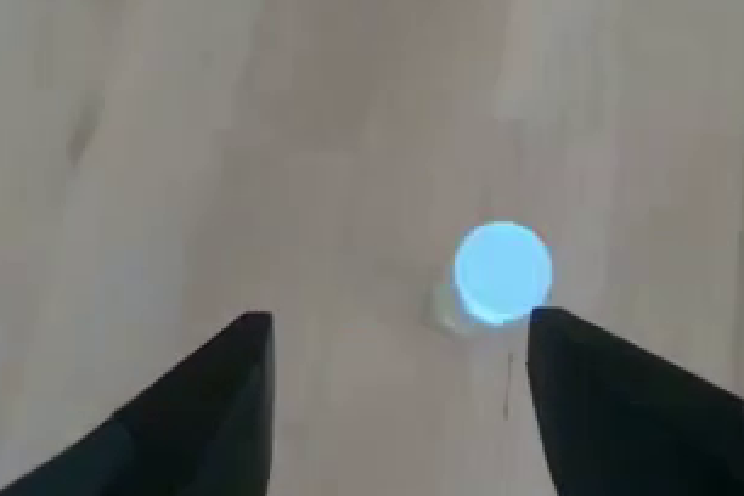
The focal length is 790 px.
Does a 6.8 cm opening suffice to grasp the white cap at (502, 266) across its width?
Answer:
yep
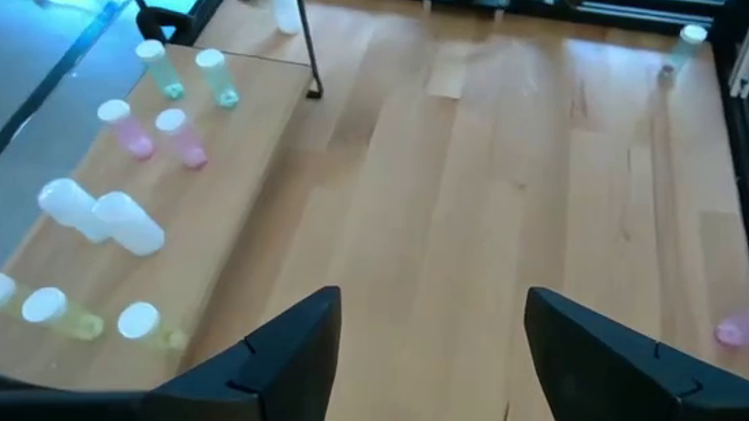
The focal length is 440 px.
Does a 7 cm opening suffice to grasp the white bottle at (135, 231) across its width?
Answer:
yep
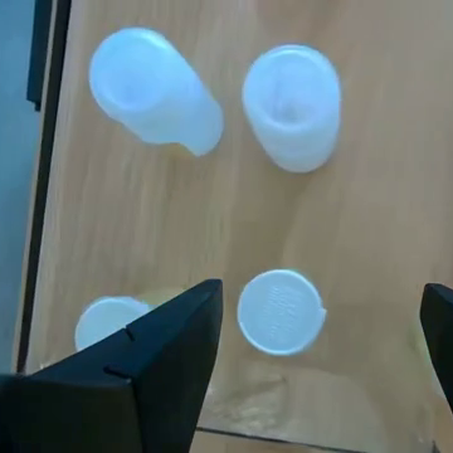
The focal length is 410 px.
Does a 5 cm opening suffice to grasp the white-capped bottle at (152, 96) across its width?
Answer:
yep
